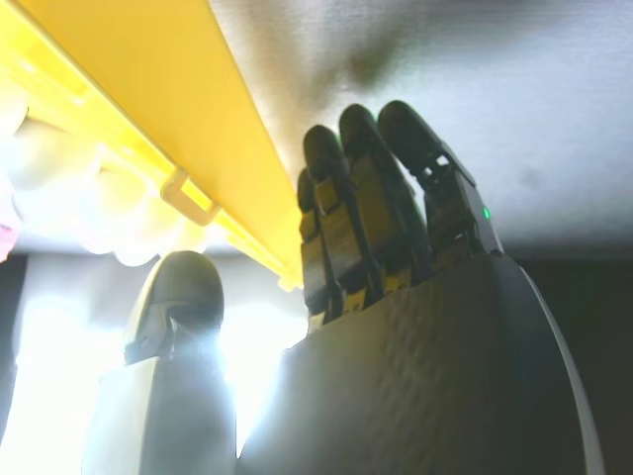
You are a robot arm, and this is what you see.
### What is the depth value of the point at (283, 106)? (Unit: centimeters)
About 16.0 cm.

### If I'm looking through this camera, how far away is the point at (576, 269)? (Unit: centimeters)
About 41.6 cm.

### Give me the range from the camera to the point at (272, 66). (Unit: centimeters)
About 13.7 cm.

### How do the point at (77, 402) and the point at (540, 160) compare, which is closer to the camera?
The point at (540, 160).

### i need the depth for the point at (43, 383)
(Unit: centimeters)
About 45.2 cm.

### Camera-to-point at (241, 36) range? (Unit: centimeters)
About 12.4 cm.

